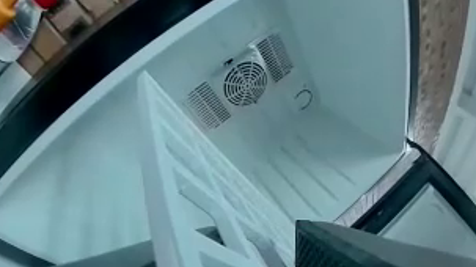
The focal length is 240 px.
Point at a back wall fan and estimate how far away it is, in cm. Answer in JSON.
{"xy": [245, 80], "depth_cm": 40.2}
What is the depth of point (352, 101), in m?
0.414
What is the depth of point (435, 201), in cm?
33.5
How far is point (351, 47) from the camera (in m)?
0.322
